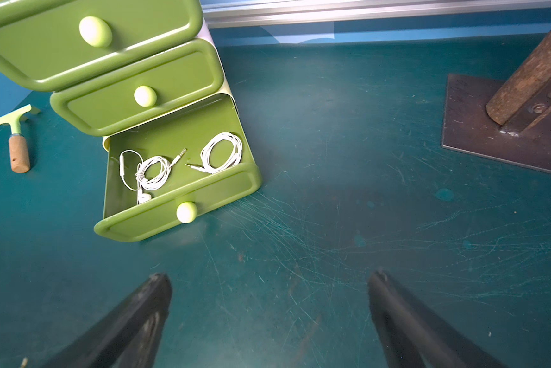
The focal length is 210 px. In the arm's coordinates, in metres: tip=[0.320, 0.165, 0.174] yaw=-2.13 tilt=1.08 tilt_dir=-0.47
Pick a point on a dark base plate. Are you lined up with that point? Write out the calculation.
Dark base plate: at (486, 125)
Where the gripper would land if it went straight down: (289, 313)
Gap right in the picture ≈ 0.292 m
Gap up in the picture ≈ 0.209 m
Picture right, in the arm's axes = (cos(yaw), sin(yaw)) = (cos(-2.13), sin(-2.13)) = (-0.531, -0.848)
Picture up, in the arm's axes = (-sin(yaw), cos(yaw)) = (0.848, -0.531)
Move = gap right * picture right + gap up * picture up = 0.292 * (-0.531, -0.848) + 0.209 * (0.848, -0.531) = (0.022, -0.359) m
Target = tip + move = (0.320, 0.165) + (0.022, -0.359) = (0.342, -0.194) m
Length of the move = sqrt(0.022^2 + (-0.359)^2) = 0.360 m
Lined up (within 0.02 m)? 0.360 >= 0.02, so no
